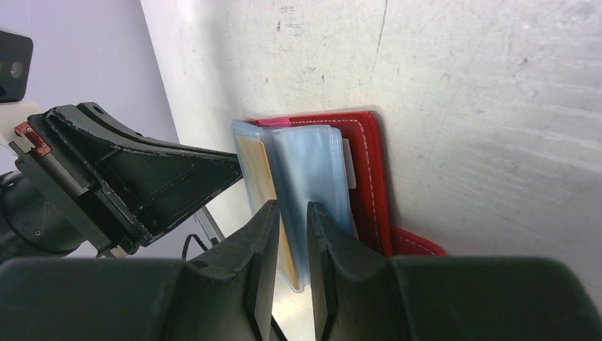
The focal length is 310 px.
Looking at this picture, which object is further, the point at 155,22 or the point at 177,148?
the point at 155,22

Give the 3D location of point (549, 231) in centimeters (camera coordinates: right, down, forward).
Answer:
(5.4, 1.3, 6.6)

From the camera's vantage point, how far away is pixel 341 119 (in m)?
0.114

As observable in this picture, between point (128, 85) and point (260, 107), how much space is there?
1.614 feet

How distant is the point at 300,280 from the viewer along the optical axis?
17.3 cm

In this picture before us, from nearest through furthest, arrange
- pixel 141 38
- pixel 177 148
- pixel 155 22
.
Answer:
pixel 177 148
pixel 155 22
pixel 141 38

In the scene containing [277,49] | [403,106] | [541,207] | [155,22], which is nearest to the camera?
[541,207]

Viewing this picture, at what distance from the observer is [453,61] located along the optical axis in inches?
2.88

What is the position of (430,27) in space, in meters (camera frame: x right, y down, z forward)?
(0.033, -0.035, 0.076)

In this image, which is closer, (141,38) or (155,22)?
(155,22)

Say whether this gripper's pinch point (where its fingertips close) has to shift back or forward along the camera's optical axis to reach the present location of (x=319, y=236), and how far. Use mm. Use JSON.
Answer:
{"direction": "back", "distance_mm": 50}

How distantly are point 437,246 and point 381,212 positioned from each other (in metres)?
0.021

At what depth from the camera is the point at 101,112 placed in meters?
0.220

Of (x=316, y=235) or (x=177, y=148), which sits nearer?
(x=316, y=235)

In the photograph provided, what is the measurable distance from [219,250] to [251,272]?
0.056 feet

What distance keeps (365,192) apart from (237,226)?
0.274 metres

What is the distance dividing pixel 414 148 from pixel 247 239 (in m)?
0.057

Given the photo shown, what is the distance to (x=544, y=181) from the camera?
6.4 cm

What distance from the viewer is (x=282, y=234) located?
0.168 m

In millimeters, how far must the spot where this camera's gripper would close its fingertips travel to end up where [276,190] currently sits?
17

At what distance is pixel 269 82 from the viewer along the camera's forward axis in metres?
0.166

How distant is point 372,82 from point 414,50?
1.9 centimetres

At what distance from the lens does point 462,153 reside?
7.8cm

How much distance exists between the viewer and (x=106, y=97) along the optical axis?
0.556 metres

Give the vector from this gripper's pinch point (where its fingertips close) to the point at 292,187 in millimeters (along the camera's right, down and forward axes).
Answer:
(0, -10, 5)

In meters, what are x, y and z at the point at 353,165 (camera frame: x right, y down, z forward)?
(0.020, -0.002, 0.115)

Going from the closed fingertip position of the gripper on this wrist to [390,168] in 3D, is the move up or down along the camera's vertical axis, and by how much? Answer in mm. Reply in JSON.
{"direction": "up", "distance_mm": 19}
